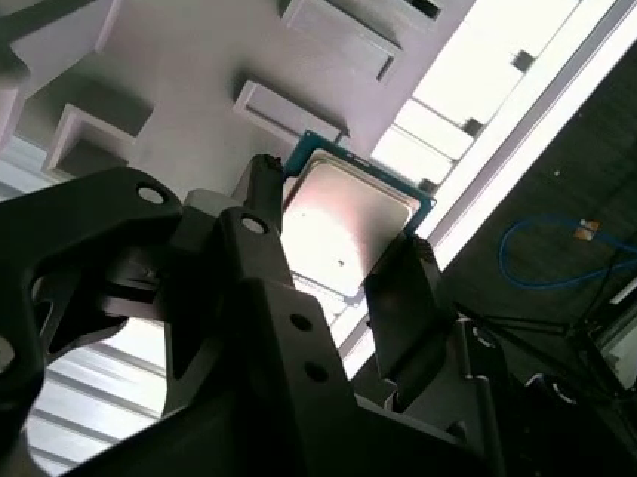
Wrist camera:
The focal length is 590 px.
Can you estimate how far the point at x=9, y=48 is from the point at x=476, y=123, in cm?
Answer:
23 cm.
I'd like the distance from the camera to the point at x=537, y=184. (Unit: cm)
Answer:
128 cm.
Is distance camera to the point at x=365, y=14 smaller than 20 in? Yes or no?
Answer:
Yes.
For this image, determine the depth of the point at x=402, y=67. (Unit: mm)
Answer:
290 mm.
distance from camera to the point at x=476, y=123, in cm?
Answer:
32 cm.
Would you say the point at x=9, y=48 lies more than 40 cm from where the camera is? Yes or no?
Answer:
No.
